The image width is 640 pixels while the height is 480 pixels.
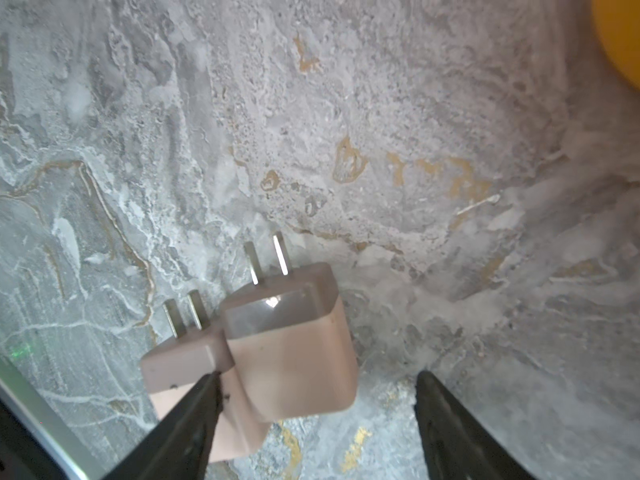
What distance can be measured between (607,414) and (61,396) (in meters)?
0.252

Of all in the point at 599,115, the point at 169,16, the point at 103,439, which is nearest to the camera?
the point at 599,115

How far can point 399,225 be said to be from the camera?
10.1 centimetres

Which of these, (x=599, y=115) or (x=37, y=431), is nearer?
(x=599, y=115)

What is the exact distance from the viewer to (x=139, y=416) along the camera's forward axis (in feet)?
0.461

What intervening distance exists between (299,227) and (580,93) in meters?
0.103

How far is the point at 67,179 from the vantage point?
0.137 meters

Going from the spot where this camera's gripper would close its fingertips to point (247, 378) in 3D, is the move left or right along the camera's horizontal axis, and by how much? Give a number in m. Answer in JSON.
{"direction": "left", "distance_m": 0.027}

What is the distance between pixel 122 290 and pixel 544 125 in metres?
0.188

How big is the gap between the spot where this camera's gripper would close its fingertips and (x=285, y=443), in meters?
0.047

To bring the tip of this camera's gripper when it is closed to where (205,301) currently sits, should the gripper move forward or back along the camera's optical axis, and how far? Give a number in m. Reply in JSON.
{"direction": "forward", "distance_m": 0.029}

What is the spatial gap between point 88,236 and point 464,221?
0.174 m

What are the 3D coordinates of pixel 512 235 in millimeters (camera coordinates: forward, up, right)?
(93, 1, 67)

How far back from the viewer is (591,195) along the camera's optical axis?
3.39 inches

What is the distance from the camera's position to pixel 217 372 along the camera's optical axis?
0.305 ft

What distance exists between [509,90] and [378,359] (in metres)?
0.102

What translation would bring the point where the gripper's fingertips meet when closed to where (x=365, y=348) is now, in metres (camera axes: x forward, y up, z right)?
(0.013, 0.009, 0.016)

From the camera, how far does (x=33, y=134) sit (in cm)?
14.0

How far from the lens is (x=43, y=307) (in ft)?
0.492

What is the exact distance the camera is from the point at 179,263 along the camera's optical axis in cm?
12.6

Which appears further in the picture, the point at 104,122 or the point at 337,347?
the point at 104,122

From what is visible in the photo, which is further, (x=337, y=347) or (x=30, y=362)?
(x=30, y=362)

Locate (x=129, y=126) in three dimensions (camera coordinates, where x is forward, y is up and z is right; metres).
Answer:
(0.126, 0.049, -0.088)

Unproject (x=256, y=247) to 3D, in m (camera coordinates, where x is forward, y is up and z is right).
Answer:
(0.116, -0.003, -0.027)

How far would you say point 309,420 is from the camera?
11.8 centimetres

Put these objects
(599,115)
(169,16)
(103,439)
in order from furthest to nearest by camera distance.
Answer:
(103,439) → (169,16) → (599,115)

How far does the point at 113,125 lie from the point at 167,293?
78mm
